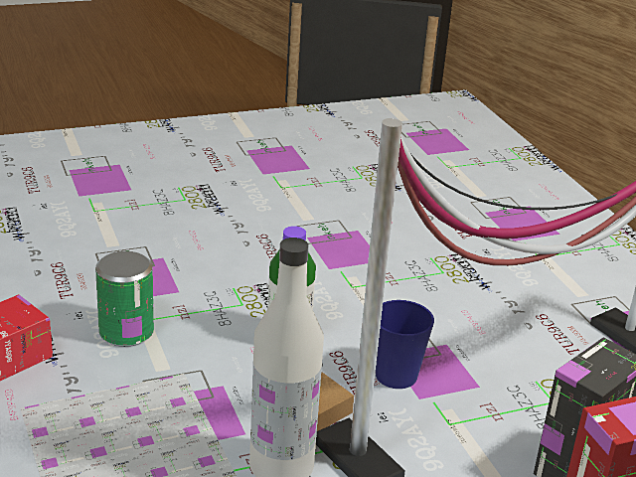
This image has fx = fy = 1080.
(1) I wonder if point (635, 77) is further away from the camera than the bottle at (286, 374). Yes or no?
Solution: Yes.
(2) How far is point (38, 455) from me, looking through this camera? Report lengths in cm. Leave out the unit.
Solution: 125
(3) Which one is more distant from the lens: point (246, 328) or point (565, 458)?
Solution: point (246, 328)
(4) What depth would a depth sensor at the camera report for the can at (124, 298)? Report lengths in cm. Leave out the unit.
Solution: 140
(5) How much distance separates the camera from the cup at (402, 348)? Report lengths in cm. Leave out the unit.
Solution: 135
(6) Estimate the distance from the camera to point (141, 449). Report lengths in cm. Leave out the unit.
Solution: 127
(7) Is point (243, 395) less than 260 centimeters from the camera? Yes or no?
Solution: Yes.
(8) From this vantage point, how far off is point (171, 407)? Report lengths in cm. Leave out the unit.
Solution: 134
